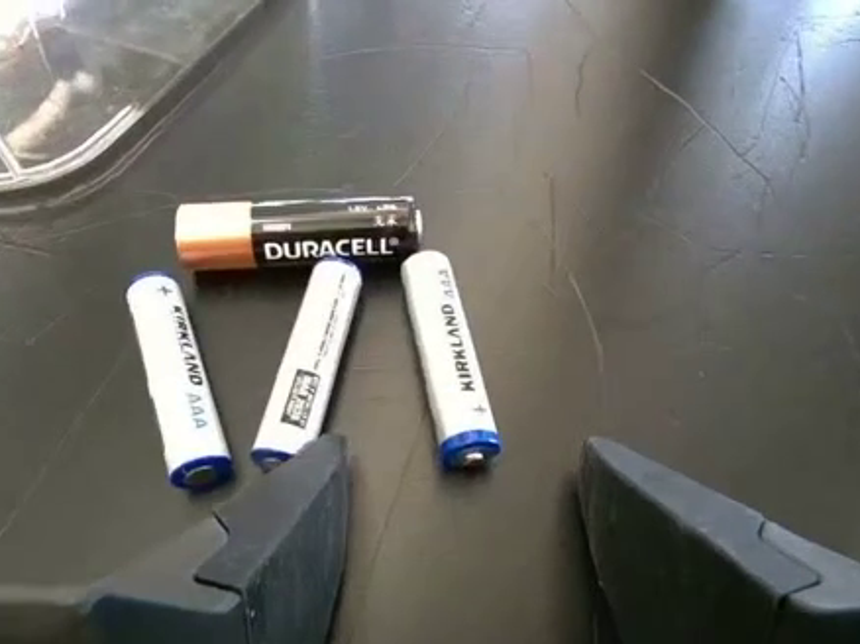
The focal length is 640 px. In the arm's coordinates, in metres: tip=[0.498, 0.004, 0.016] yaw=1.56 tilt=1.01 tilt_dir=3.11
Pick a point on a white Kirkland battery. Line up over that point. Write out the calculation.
White Kirkland battery: at (293, 419)
Spot straight below the gripper: (464, 470)
Gap right in the image ≈ -0.029 m
Gap up in the image ≈ 0.006 m
Image right, in the arm's axes = (cos(yaw), sin(yaw)) = (cos(1.56), sin(1.56)) = (0.011, 1.000)
Image up, in the arm's axes = (-sin(yaw), cos(yaw)) = (-1.000, 0.011)
Move = gap right × image right + gap up × image up = -0.029 × (0.011, 1.000) + 0.006 × (-1.000, 0.011) = (-0.006, -0.029) m
Goal = tip + move = (0.498, 0.004) + (-0.006, -0.029) = (0.492, -0.025) m
Distance to move = √((-0.006)² + (-0.029)²) = 0.030 m
Already lined up (within 0.02 m)? 0.030 ≥ 0.02, so no
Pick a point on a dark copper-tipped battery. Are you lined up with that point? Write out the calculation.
Dark copper-tipped battery: at (232, 234)
Spot straight below the gripper: (464, 470)
Gap right in the image ≈ -0.044 m
Gap up in the image ≈ 0.044 m
Image right, in the arm's axes = (cos(yaw), sin(yaw)) = (cos(1.56), sin(1.56)) = (0.011, 1.000)
Image up, in the arm's axes = (-sin(yaw), cos(yaw)) = (-1.000, 0.011)
Move = gap right × image right + gap up × image up = -0.044 × (0.011, 1.000) + 0.044 × (-1.000, 0.011) = (-0.044, -0.044) m
Goal = tip + move = (0.498, 0.004) + (-0.044, -0.044) = (0.454, -0.040) m
Distance to move = √((-0.044)² + (-0.044)²) = 0.062 m
Lined up (within 0.02 m)? 0.062 ≥ 0.02, so no
